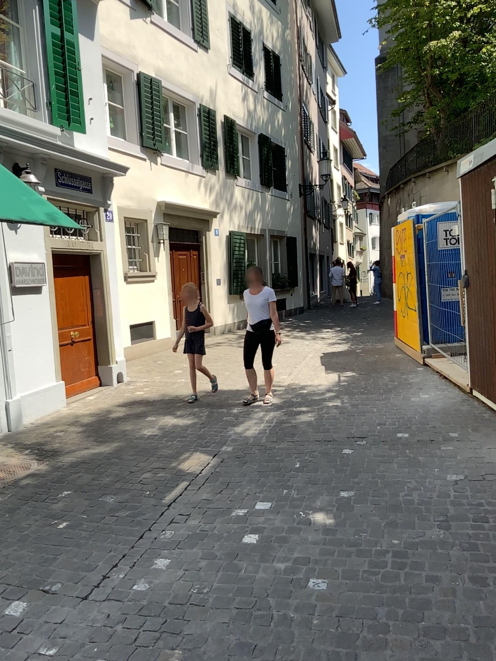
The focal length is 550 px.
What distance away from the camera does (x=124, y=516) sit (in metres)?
3.65

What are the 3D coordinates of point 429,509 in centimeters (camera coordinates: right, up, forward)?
(110, -111, 338)

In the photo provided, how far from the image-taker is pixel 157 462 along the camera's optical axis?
15.2ft

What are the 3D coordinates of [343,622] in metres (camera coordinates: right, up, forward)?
(0.41, -1.28, 2.41)

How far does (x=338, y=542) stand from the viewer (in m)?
3.09

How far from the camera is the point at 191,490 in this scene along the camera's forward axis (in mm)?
4008

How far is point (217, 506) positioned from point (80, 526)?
89 centimetres

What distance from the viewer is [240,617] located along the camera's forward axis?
250 cm

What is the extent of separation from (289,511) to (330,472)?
693mm

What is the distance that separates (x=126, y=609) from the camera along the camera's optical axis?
263 centimetres

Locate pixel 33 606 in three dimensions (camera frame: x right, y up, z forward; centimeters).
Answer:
(-106, -137, 270)

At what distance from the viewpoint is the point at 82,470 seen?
4539mm

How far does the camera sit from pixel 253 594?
2.67 meters

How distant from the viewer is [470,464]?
4.01m
